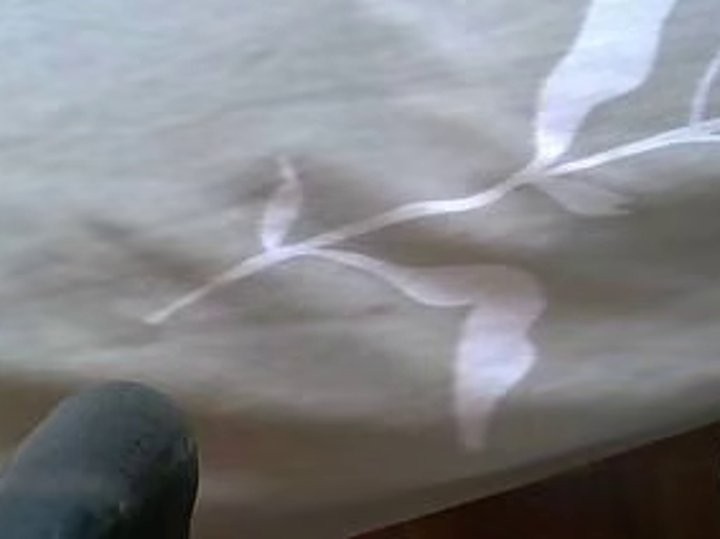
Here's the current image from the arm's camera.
Query: How far from the camera would you say the spot at x=36, y=242 is?
Result: roughly 22.4 centimeters
Query: Give me the range from the camera to the spot at x=3, y=420.
Result: roughly 22.8 centimeters
Query: Would you say the spot at x=441, y=148 sits under 10 centimeters away from the camera? Write 1 for yes and 0 for no.
Result: 0
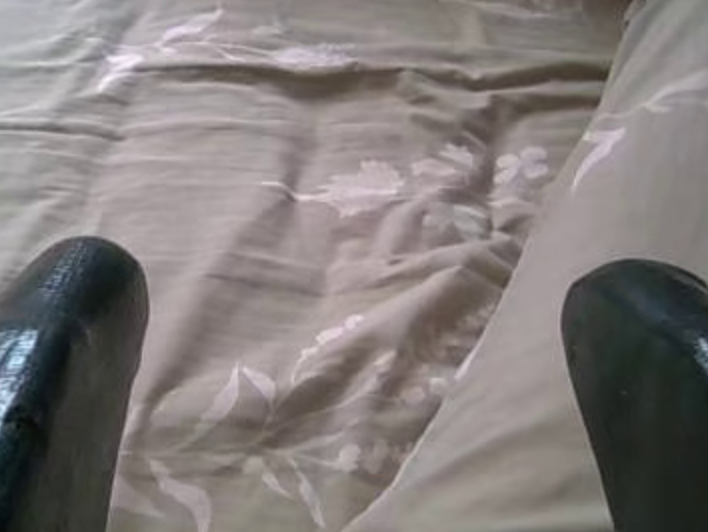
Query: How far from the camera would you say the spot at x=359, y=295 is?
Result: roughly 50.2 centimeters
Query: Give me the range from the camera to the spot at x=117, y=111.
Result: roughly 59.5 centimeters
Query: Would you say the spot at x=171, y=491 sits under 71 centimeters away from the camera? Write 1 for yes and 0 for no.
Result: 1
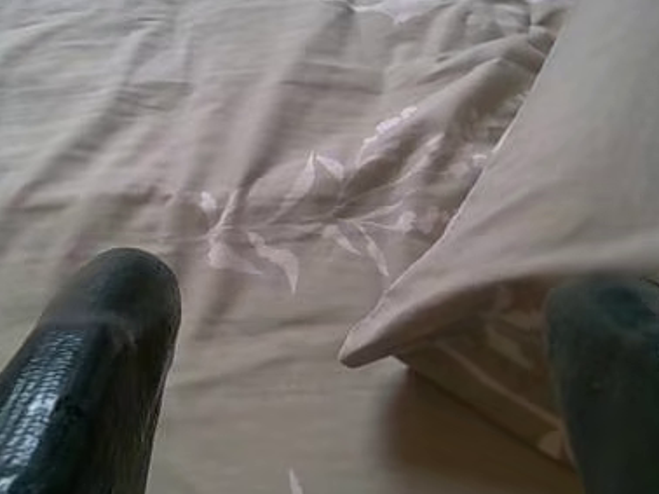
Query: How far from the camera would you say the spot at x=407, y=241 is?
Result: roughly 45.1 centimeters
Query: Give me the range from the camera to the spot at x=483, y=21.
Result: roughly 54.8 centimeters
Query: Would you say the spot at x=450, y=123 sits under 20 centimeters away from the camera? Write 1 for yes and 0 for no.
Result: 0
